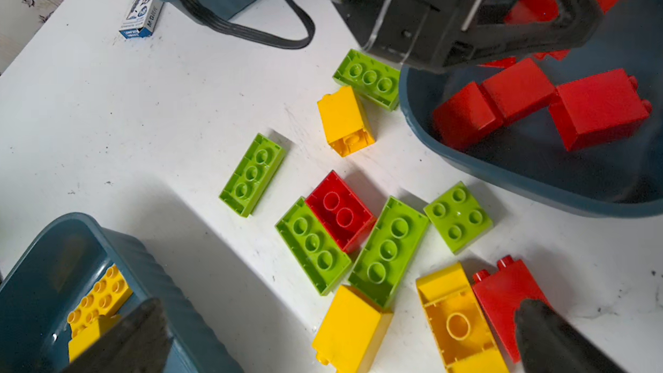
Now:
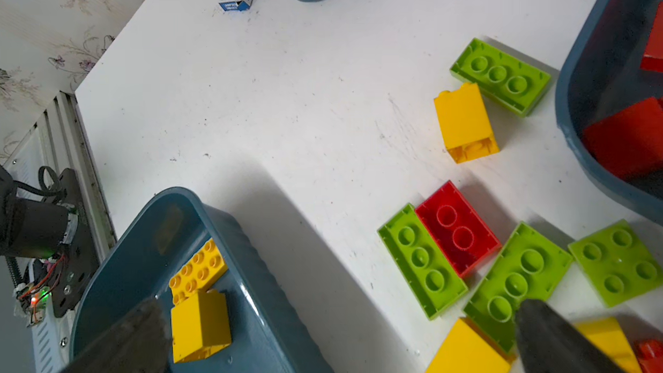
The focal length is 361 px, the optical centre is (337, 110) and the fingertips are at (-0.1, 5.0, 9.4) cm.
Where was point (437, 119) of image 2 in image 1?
[320, 119]
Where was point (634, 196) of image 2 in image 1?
[468, 162]
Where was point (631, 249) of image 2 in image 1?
[465, 202]
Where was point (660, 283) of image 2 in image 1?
[489, 227]
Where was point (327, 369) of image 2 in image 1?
[233, 365]
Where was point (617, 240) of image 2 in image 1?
[455, 197]
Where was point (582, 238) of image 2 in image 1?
[433, 201]
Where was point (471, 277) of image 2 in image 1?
[355, 251]
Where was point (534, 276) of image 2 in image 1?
[401, 240]
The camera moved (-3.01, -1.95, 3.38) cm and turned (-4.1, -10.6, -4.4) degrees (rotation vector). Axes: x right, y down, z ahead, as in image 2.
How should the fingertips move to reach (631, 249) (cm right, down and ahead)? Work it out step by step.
Same point in image 1: (465, 202)
Lens distortion: small
Without the rotation = (465, 202) rotated by (4.1, 10.6, 4.4) degrees = (536, 194)
Parallax in x = 536 - 631 = -95 px
Pixels from centre = 536 - 337 = 199 px
Depth = (focal length * move right - pixels from centre * move ahead) / parallax = (361 * (-3.01) - 199 * 3.38) / (-95) = (-1086.61 - 672.62) / (-95) = -1759.23 / (-95) = 18.5 cm
Right of the camera ≈ 15.1 cm
Down from the camera ≈ 6.7 cm
From the fingertips = (right, down, depth) - fingertips = (15.1, 6.7, 18.5) - (-0.1, 5.0, 9.4) = (15.2, 1.7, 9.1) cm
Would the fingertips close on that exact spot? no
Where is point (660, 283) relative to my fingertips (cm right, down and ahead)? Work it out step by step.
Same point in image 1: (489, 227)
Lens distortion: small
Without the rotation = (489, 227) rotated by (4.1, 10.6, 4.4) degrees = (561, 224)
Parallax in x = 561 - 660 = -99 px
Pixels from centre = 561 - 337 = 224 px
Depth = (focal length * move right - pixels from centre * move ahead) / parallax = (361 * (-3.01) - 224 * 3.38) / (-99) = (-1086.61 - 757.12) / (-99) = -1843.73 / (-99) = 18.6 cm
Right of the camera ≈ 16.7 cm
Down from the camera ≈ 8.4 cm
From the fingertips = (right, down, depth) - fingertips = (16.7, 8.4, 18.6) - (-0.1, 5.0, 9.4) = (16.8, 3.4, 9.2) cm
Would the fingertips close on that exact spot? no
